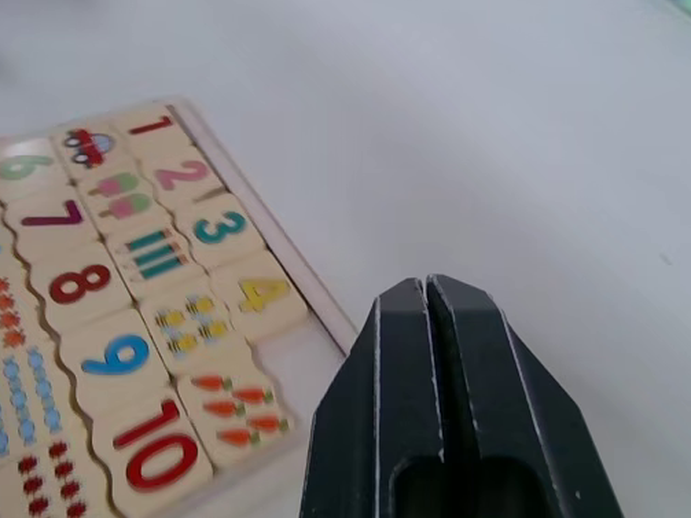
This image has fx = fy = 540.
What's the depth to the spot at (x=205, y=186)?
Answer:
about 23.9 centimeters
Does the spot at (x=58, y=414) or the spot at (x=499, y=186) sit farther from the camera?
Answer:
the spot at (x=499, y=186)
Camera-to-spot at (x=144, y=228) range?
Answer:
about 22.1 centimeters
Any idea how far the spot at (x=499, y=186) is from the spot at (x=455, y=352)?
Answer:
about 20.0 centimeters
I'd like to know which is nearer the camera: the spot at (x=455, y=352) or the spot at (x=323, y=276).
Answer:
the spot at (x=455, y=352)
